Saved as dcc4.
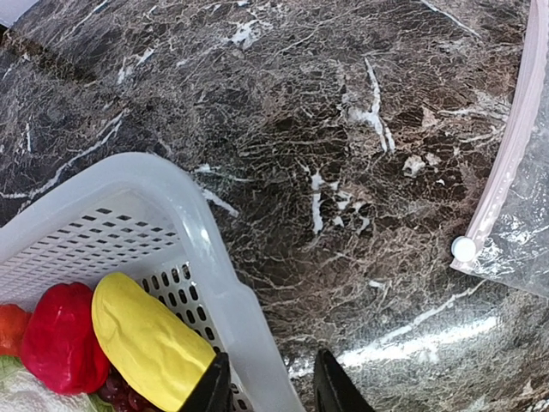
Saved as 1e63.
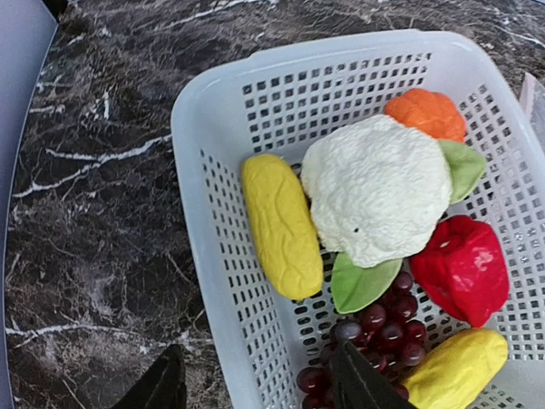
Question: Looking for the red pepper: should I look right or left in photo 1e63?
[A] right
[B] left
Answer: [A]

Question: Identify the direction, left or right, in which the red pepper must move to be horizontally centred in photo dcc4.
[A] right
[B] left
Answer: [A]

